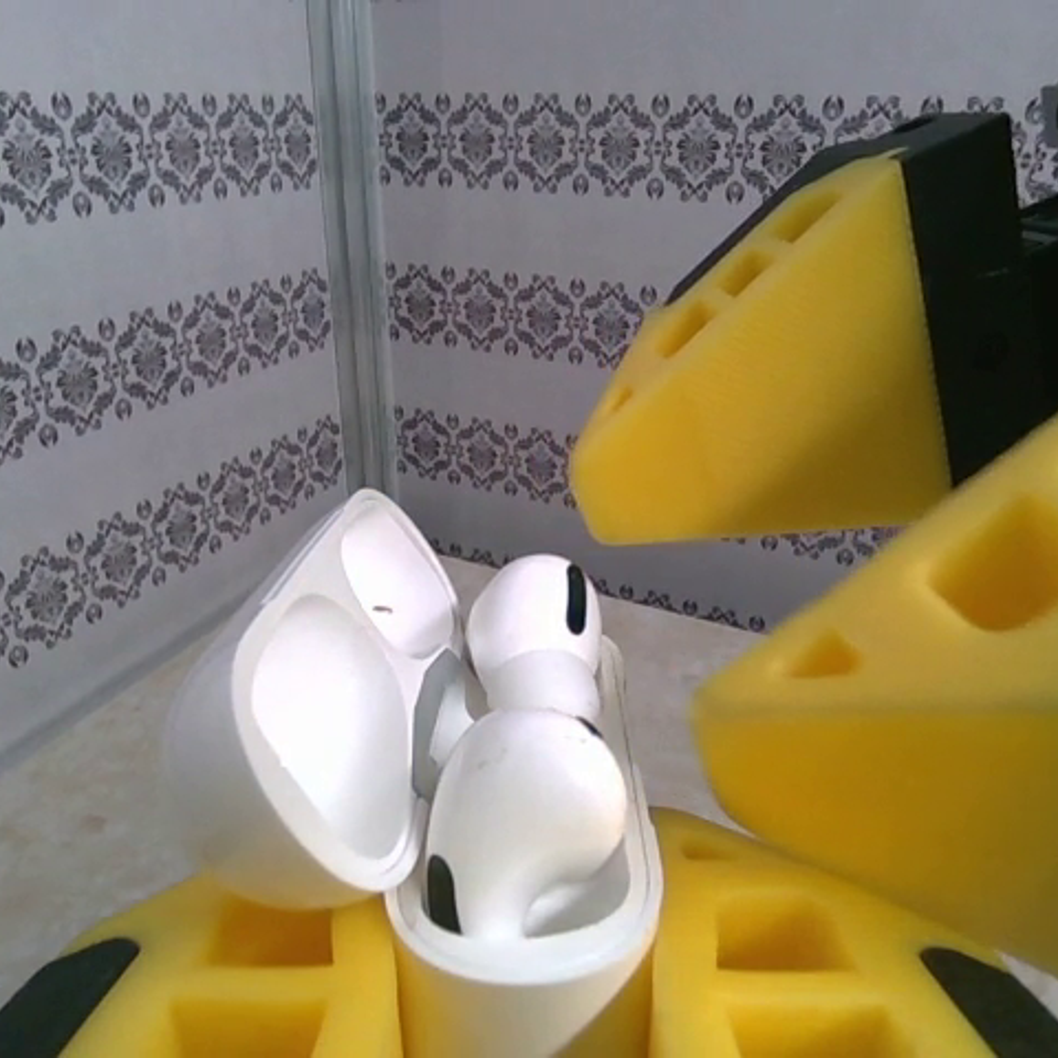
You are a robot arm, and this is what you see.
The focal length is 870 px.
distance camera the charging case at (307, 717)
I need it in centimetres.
7
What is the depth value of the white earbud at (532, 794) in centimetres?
6
